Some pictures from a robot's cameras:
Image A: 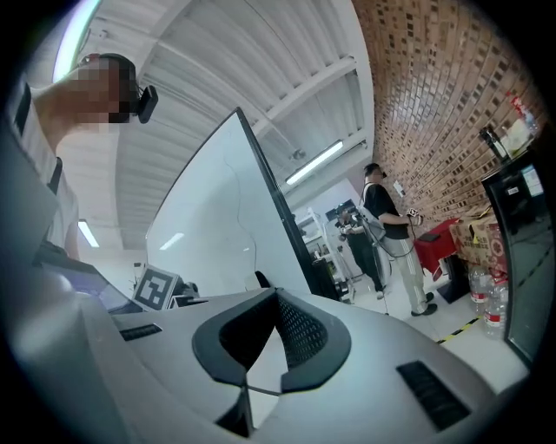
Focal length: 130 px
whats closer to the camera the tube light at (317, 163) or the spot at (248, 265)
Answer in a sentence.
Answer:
I'd say the spot at (248, 265).
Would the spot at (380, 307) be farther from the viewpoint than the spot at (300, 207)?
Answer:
No
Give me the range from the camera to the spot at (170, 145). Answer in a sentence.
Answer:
It's 4.6 feet away.
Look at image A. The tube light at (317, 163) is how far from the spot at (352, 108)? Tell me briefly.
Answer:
About 4.3 feet, straight-line.
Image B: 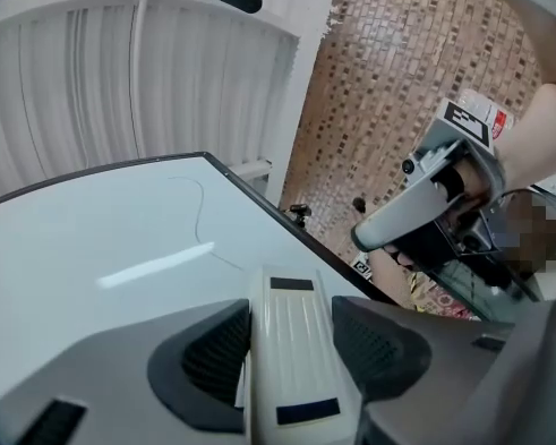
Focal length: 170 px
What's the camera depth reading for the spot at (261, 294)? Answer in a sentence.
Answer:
The depth is 0.3 feet.
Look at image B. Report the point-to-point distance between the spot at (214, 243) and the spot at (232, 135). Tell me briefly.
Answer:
Best guess: 6.5 feet.
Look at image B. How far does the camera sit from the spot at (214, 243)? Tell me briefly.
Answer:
0.6 feet or so.
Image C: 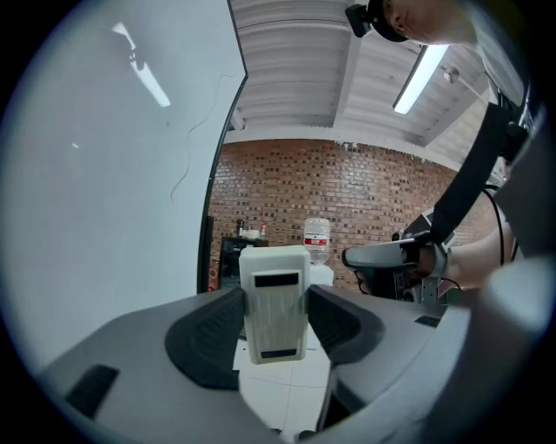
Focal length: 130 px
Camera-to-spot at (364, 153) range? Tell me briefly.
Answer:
Close to 5.4 feet.
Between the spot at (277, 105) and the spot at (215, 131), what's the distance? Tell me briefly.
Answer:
About 6.9 feet, straight-line.
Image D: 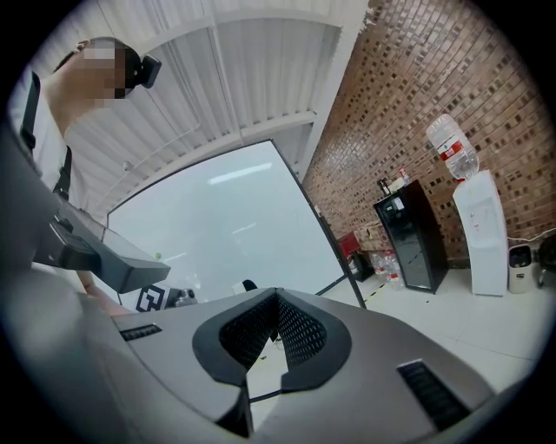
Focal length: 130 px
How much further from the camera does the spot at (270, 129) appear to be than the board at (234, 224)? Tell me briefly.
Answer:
About 4.6 feet further away.
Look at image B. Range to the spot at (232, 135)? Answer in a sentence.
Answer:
I'd estimate 6.0 feet.
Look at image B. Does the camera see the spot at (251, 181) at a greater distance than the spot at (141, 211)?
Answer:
Yes
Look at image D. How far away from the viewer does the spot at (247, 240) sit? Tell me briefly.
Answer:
Somewhere near 2.1 feet.
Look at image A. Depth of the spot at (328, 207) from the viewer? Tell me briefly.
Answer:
Around 12.9 feet.
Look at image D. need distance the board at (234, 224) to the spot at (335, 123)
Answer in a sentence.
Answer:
It's about 7.5 feet.
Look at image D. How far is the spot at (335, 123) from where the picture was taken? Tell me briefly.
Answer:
Roughly 5.8 feet.
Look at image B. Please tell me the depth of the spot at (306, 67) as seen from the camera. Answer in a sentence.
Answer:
It's roughly 4.3 feet from the lens.
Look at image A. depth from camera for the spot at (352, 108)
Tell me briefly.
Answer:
Somewhere near 5.9 feet.
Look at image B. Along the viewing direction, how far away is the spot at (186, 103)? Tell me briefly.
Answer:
Roughly 4.1 feet.
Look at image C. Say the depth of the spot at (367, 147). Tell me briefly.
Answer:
Around 5.4 feet.
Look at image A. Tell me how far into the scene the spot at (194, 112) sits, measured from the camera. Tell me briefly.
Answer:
Close to 4.0 feet.
